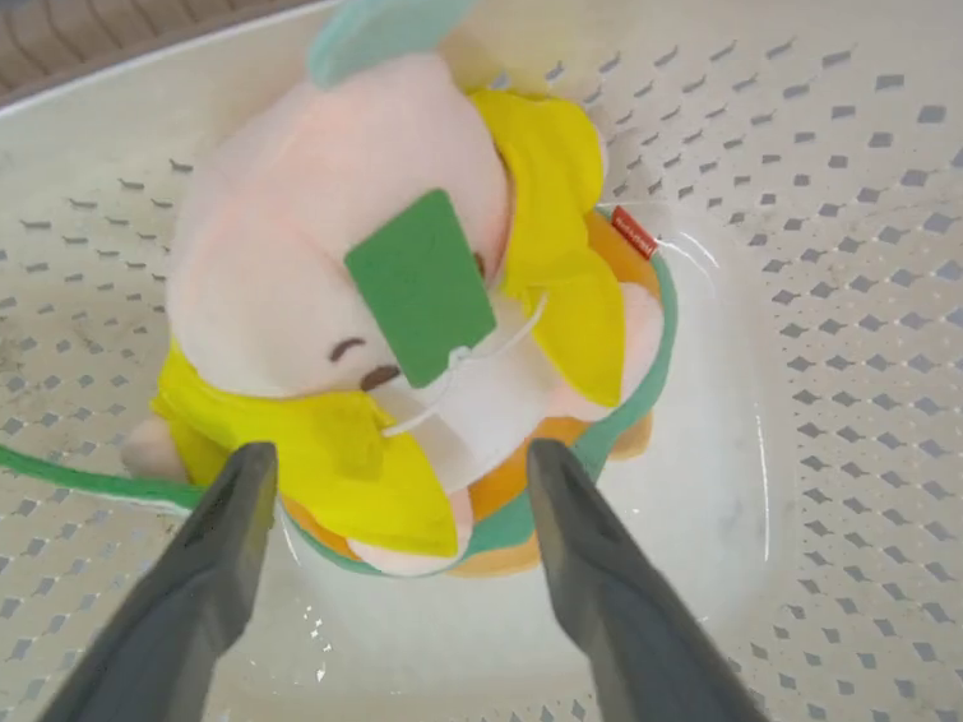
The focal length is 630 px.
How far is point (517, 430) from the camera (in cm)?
14.2
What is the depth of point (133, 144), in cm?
12.3
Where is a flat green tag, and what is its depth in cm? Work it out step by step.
Location: (419, 290)
Endpoints: (391, 221), (459, 348)
Apparent span = √((459 − 391)² + (348 − 221)²) = 144 px
Real span ≈ 2.7 cm
Depth = focal length × real span ÷ apparent span = 630 × 2.7 ÷ 144 = 11.8 cm
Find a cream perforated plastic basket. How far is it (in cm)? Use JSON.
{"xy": [882, 360], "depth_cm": 18.8}
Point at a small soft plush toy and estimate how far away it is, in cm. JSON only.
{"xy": [320, 297], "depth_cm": 10.9}
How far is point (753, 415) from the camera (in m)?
0.244
